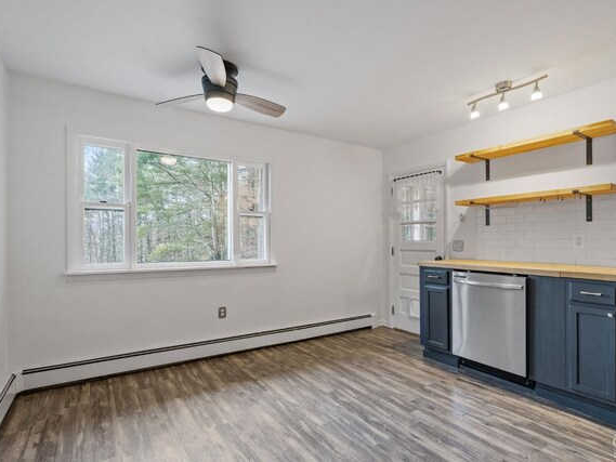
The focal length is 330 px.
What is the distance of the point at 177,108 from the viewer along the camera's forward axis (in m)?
3.37

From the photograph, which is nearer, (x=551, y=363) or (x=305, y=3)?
(x=305, y=3)

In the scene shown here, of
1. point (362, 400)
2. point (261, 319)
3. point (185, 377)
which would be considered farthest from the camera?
point (261, 319)

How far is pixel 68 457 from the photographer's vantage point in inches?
73.8

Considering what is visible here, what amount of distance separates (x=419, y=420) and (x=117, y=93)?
362 cm

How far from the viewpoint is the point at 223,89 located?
7.77 ft

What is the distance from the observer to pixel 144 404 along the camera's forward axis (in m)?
2.48

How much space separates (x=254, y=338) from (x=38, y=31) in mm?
3179

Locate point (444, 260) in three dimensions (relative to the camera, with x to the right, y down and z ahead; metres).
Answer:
(1.52, 0.33, 3.72)

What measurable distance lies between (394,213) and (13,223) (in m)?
4.13

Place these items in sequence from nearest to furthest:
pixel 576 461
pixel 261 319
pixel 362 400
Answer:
1. pixel 576 461
2. pixel 362 400
3. pixel 261 319

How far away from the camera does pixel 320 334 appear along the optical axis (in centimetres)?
426

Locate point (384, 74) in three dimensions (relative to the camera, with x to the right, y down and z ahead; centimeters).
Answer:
(61, -126, 267)

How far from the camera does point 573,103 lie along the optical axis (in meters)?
2.96

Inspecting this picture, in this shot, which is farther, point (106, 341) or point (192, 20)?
point (106, 341)

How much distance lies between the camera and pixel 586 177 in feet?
9.49

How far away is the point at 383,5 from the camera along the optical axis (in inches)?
74.7

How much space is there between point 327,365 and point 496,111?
310 cm

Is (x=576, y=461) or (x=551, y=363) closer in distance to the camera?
(x=576, y=461)

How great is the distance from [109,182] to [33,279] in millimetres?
1014

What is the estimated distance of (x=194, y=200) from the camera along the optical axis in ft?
11.6

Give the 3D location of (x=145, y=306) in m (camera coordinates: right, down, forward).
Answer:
(-1.54, 0.72, 3.16)

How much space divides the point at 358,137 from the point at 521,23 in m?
2.40
